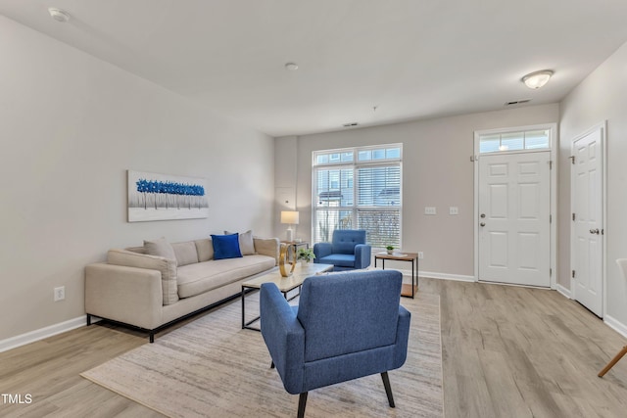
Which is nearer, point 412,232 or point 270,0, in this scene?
point 270,0

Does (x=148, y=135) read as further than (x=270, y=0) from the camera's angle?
Yes

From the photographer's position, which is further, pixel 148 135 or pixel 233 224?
pixel 233 224

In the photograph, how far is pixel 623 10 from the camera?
2143mm

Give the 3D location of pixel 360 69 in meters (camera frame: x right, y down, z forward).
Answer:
(0.51, -1.52, 3.07)

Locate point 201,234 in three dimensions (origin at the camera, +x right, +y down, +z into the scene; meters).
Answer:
(-1.64, 0.37, 4.13)

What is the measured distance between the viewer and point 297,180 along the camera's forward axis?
5.80m

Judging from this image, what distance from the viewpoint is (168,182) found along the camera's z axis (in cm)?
361

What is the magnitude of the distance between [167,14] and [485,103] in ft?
13.2

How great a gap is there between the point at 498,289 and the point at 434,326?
195 centimetres

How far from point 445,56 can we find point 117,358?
12.8 feet

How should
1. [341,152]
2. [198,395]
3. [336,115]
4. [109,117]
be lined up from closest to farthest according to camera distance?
[198,395], [109,117], [336,115], [341,152]

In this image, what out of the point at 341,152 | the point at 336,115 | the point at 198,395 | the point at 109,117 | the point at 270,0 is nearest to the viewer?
the point at 198,395

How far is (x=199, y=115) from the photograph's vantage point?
4078 millimetres

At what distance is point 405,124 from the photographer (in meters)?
4.91

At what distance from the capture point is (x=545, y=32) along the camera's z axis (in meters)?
2.43

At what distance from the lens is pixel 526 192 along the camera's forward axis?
13.6ft

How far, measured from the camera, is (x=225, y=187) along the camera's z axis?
4.61 metres

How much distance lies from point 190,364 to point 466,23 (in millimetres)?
3420

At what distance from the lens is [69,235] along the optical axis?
2643 mm

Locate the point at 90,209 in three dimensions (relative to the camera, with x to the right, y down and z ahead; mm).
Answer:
(-2222, 0, 2807)

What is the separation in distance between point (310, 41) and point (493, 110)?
10.8 ft

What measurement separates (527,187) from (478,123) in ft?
3.92
